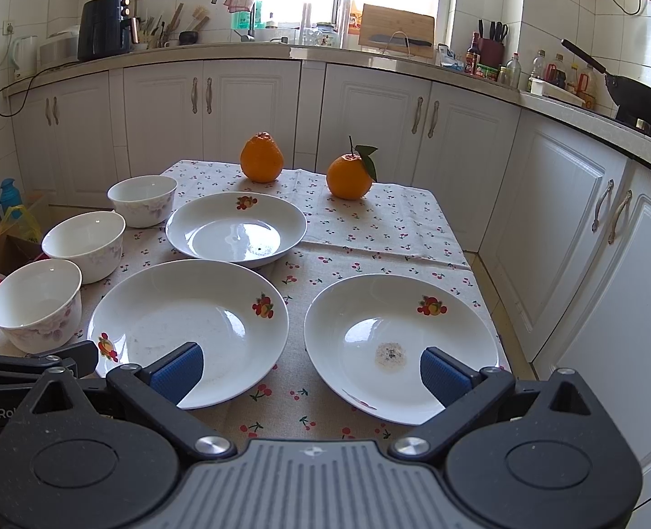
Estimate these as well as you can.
- the point at (36, 271) observed depth: 10 inches.
- depth to the cherry-print cloth located at (397, 226): 22 inches.
- farther object (the point at (535, 222) | the point at (496, 364)): The point at (535, 222).
- distance camera to the point at (258, 377): 9 inches.
